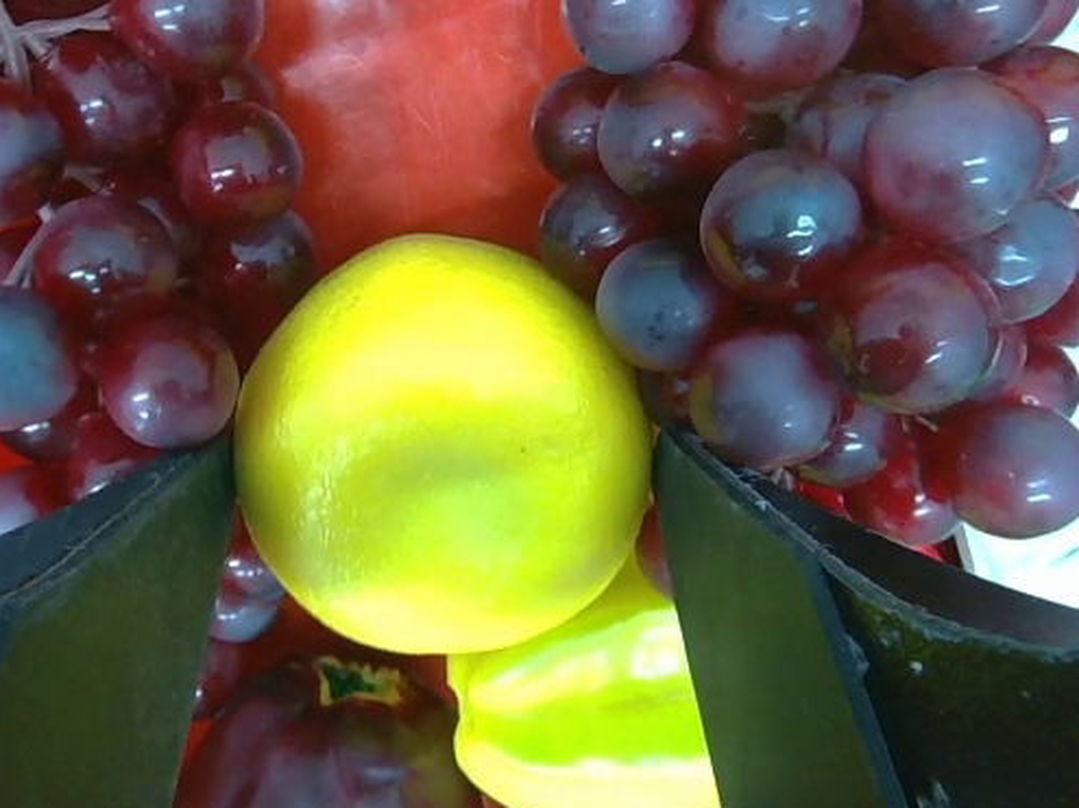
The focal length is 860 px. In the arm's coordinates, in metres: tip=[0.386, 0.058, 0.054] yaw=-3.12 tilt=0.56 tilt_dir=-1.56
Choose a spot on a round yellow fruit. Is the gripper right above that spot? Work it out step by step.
Round yellow fruit: at (445, 434)
Where the gripper would land: (443, 447)
Gap right in the picture ~ 0.000 m
Gap up in the picture ~ 0.010 m
Picture right, in the arm's axes = (cos(yaw), sin(yaw)) = (cos(-3.12), sin(-3.12)) = (-1.000, -0.022)
Picture up, in the arm's axes = (-sin(yaw), cos(yaw)) = (0.022, -1.000)
Move = gap right * picture right + gap up * picture up = 0.000 * (-1.000, -0.022) + 0.010 * (0.022, -1.000) = (0.000, -0.010) m
Goal = tip + move = (0.386, 0.058) + (0.000, -0.010) = (0.386, 0.048) m
Distance to move = sqrt(0.000**2 + (-0.010)**2) = 0.010 m
Lined up (within 0.02 m)? 0.010 < 0.02, so yes
